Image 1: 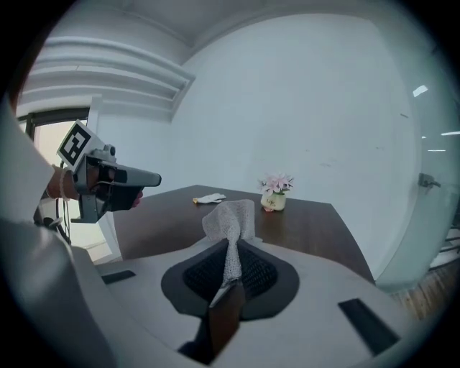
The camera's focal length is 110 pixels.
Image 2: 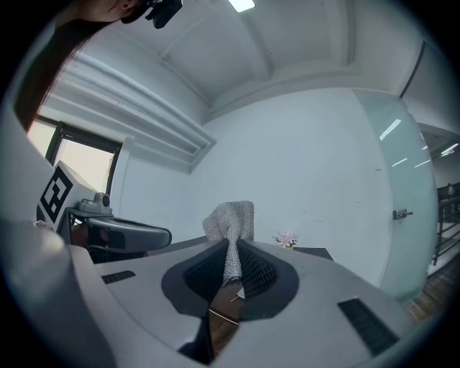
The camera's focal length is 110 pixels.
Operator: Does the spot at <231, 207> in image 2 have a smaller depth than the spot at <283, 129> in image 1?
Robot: yes
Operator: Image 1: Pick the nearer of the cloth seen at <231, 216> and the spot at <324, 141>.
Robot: the cloth seen at <231, 216>
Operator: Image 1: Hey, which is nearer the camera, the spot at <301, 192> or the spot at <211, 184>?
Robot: the spot at <301, 192>
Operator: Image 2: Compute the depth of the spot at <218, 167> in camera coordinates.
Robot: 1515 mm
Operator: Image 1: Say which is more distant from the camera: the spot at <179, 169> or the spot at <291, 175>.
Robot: the spot at <179, 169>
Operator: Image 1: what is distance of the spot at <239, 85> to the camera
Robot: 750 mm
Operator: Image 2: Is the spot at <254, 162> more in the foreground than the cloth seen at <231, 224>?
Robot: no
